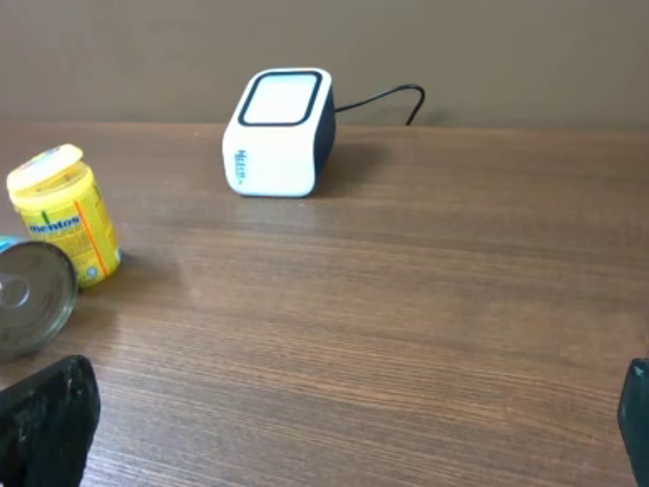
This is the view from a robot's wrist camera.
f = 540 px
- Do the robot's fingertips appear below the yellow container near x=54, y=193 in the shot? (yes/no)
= Yes.
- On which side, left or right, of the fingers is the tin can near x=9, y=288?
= left
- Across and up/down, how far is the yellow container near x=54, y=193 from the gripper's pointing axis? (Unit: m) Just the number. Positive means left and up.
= (0.218, -0.093)
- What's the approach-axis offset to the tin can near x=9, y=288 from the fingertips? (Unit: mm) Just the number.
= 208
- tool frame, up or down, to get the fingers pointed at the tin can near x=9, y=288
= down
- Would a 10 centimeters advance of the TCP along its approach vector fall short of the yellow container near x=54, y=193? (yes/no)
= Yes.
